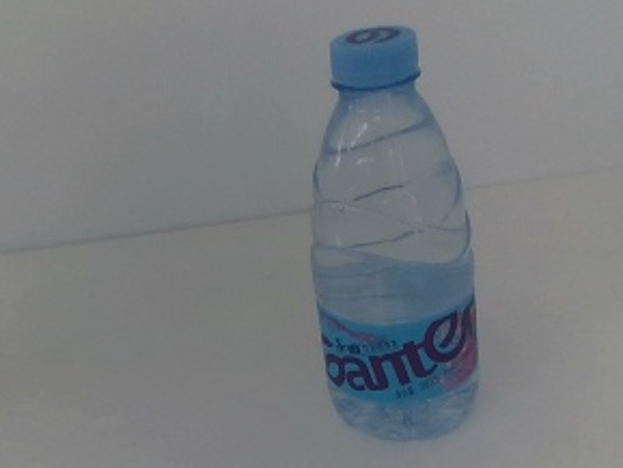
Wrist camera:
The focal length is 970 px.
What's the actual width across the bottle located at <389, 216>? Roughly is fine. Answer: around 0.06 m
